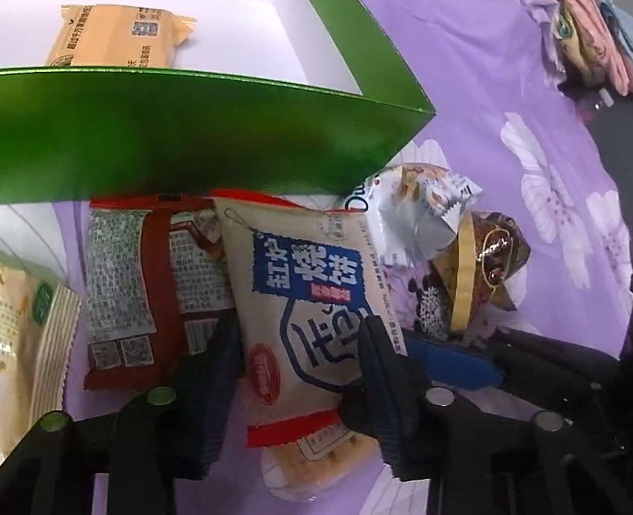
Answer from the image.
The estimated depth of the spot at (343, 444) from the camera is 0.13 m.
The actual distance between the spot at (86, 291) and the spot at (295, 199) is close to 0.11 m.
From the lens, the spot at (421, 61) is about 0.35 m away.
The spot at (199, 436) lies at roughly 0.07 m from the camera.
